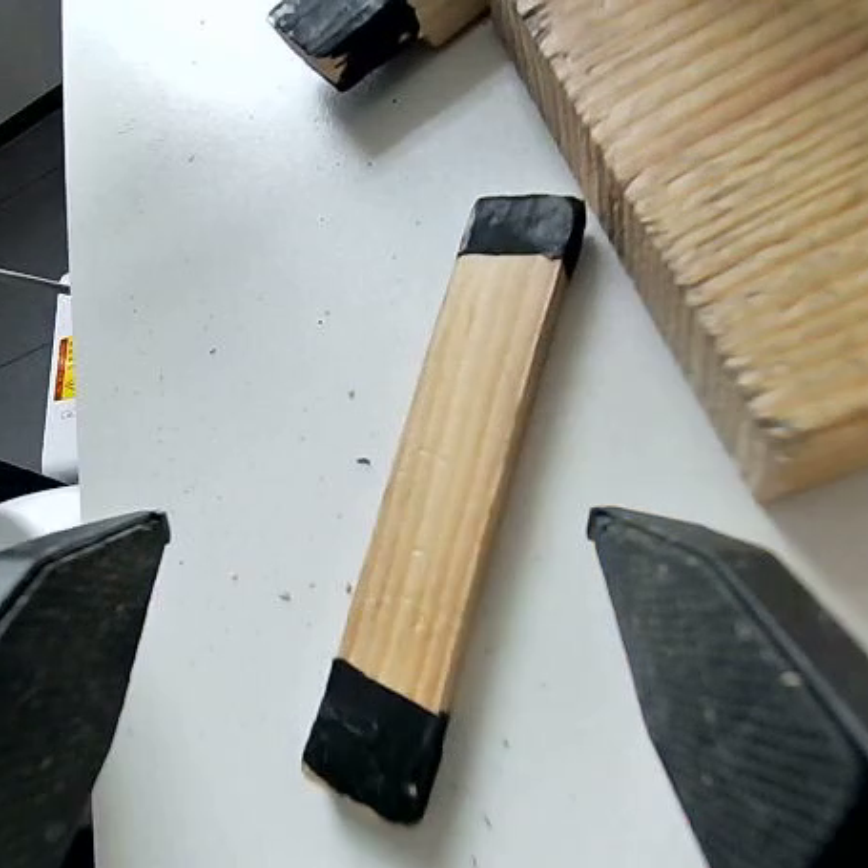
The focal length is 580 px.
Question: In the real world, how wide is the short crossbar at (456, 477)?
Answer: 0.027 m.

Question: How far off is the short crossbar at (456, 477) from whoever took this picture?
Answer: 0.128 m.

